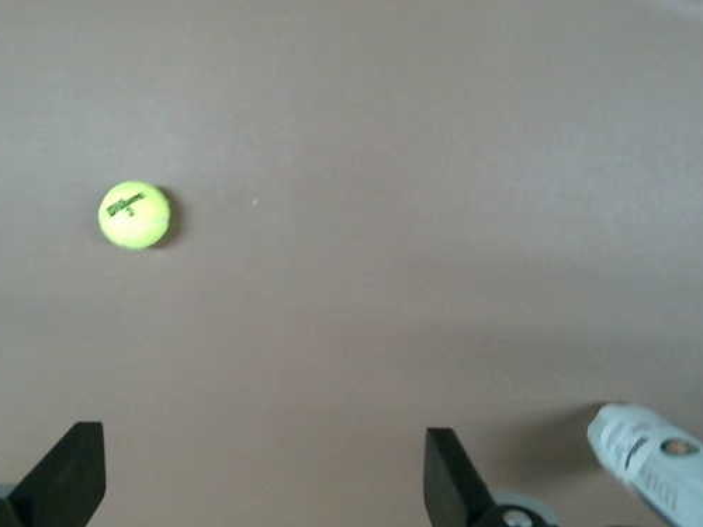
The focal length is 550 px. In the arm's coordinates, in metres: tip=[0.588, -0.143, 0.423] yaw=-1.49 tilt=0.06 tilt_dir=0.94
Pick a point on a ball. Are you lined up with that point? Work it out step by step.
Ball: at (134, 211)
Spot straight below the gripper: (309, 290)
Offset right in the image ≈ -0.168 m
Offset up in the image ≈ 0.087 m
Image right, in the arm's axes = (cos(yaw), sin(yaw)) = (cos(-1.49), sin(-1.49)) = (0.081, -0.997)
Image up, in the arm's axes = (-sin(yaw), cos(yaw)) = (0.997, 0.081)
Move = offset right * image right + offset up * image up = -0.168 * (0.081, -0.997) + 0.087 * (0.997, 0.081) = (0.073, 0.175) m
New position = tip + move = (0.588, -0.143) + (0.073, 0.175) = (0.661, 0.032) m
Distance to move = sqrt(0.073^2 + 0.175^2) = 0.190 m
Lined up (within 0.02 m)? 0.190 >= 0.02, so no
